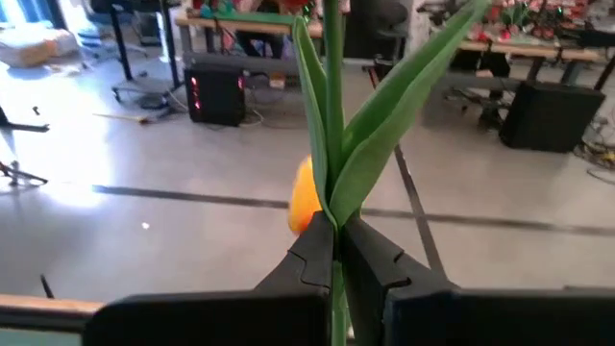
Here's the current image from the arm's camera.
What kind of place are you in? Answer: I'm indoors, in what looks like a lab or workshop with a pale floor.
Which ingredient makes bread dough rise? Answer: Yeast
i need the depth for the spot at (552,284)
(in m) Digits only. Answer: 1.62
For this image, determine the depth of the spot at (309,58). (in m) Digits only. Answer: 0.10
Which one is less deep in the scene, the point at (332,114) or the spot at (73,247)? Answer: point at (332,114)
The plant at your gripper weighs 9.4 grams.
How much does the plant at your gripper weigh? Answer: 9.4 grams
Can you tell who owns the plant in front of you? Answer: No, I can't tell who owns it from the photo.
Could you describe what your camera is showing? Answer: A green stem with long leaves is upright by my black gripper fingers, with an orange object behind it and desks and equipment in the background.
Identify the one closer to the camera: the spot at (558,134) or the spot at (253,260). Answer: spot at (253,260)
